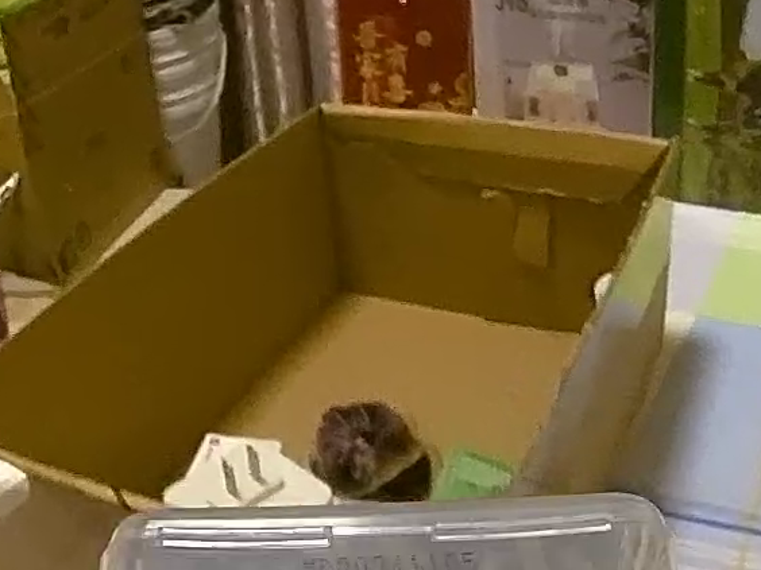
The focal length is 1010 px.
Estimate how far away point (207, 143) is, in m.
1.77
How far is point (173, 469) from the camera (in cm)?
49.9
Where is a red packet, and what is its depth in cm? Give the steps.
Location: (401, 10)
Edge pixels: (339, 38), (470, 34)
Span in pixels = √((470 − 339)² + (38 − 34)²) = 131 px
Actual span ≈ 10.0 cm
Distance = focal length × actual span / span in pixels = 1010 × 10.0 / 131 = 77.1 cm
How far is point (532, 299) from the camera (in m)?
0.58
